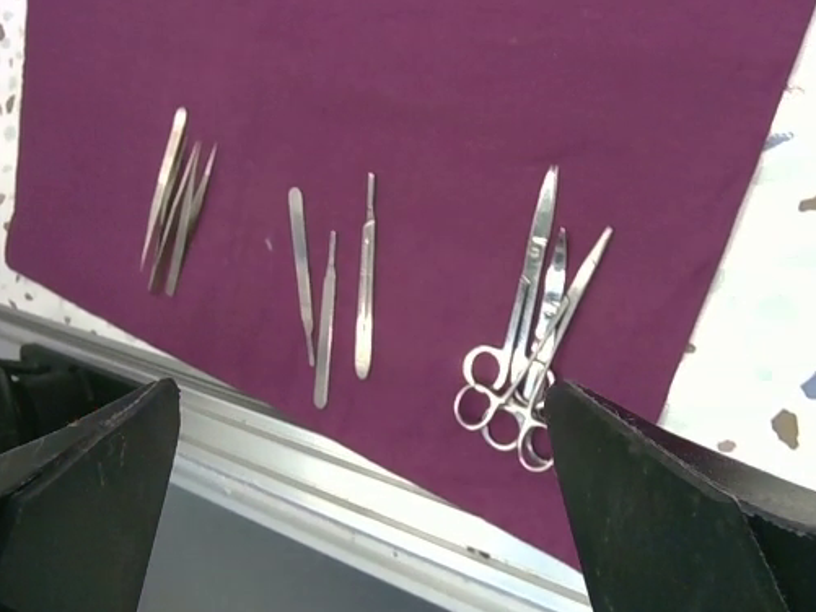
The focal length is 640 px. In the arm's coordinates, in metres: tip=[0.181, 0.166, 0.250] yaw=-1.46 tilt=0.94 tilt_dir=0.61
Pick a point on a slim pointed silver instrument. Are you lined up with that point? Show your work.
Slim pointed silver instrument: pixel (364, 326)
Spot straight below the gripper: (605, 320)
Offset right in the picture ≈ -0.155 m
Offset up in the picture ≈ -0.011 m
Picture right, in the arm's axes = (cos(yaw), sin(yaw)) = (cos(-1.46), sin(-1.46)) = (0.111, -0.994)
Picture up, in the arm's axes = (-sin(yaw), cos(yaw)) = (0.994, 0.111)
Move = offset right · picture right + offset up · picture up = -0.155 · (0.111, -0.994) + (-0.011) · (0.994, 0.111) = (-0.028, 0.153) m
Goal = tip + move = (0.181, 0.166) + (-0.028, 0.153) = (0.153, 0.319) m
Distance to move = √((-0.028)² + 0.153²) = 0.156 m
Lined up (within 0.02 m)? 0.156 ≥ 0.02, so no
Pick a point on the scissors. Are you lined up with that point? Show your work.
Scissors: pixel (520, 406)
Spot straight below the gripper: (605, 320)
Offset right in the picture ≈ -0.047 m
Offset up in the picture ≈ -0.052 m
Picture right, in the arm's axes = (cos(yaw), sin(yaw)) = (cos(-1.46), sin(-1.46)) = (0.111, -0.994)
Picture up, in the arm's axes = (-sin(yaw), cos(yaw)) = (0.994, 0.111)
Move = offset right · picture right + offset up · picture up = -0.047 · (0.111, -0.994) + (-0.052) · (0.994, 0.111) = (-0.057, 0.041) m
Goal = tip + move = (0.181, 0.166) + (-0.057, 0.041) = (0.124, 0.207) m
Distance to move = √((-0.057)² + 0.041²) = 0.070 m
Lined up (within 0.02 m)? 0.070 ≥ 0.02, so no
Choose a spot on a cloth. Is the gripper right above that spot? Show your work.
Cloth: pixel (450, 57)
Spot straight below the gripper: (605, 320)
Offset right in the picture ≈ -0.091 m
Offset up in the picture ≈ 0.152 m
Picture right, in the arm's axes = (cos(yaw), sin(yaw)) = (cos(-1.46), sin(-1.46)) = (0.111, -0.994)
Picture up, in the arm's axes = (-sin(yaw), cos(yaw)) = (0.994, 0.111)
Move = offset right · picture right + offset up · picture up = -0.091 · (0.111, -0.994) + 0.152 · (0.994, 0.111) = (0.141, 0.107) m
Goal = tip + move = (0.181, 0.166) + (0.141, 0.107) = (0.322, 0.273) m
Distance to move = √(0.141² + 0.107²) = 0.177 m
Lined up (within 0.02 m)? 0.177 ≥ 0.02, so no
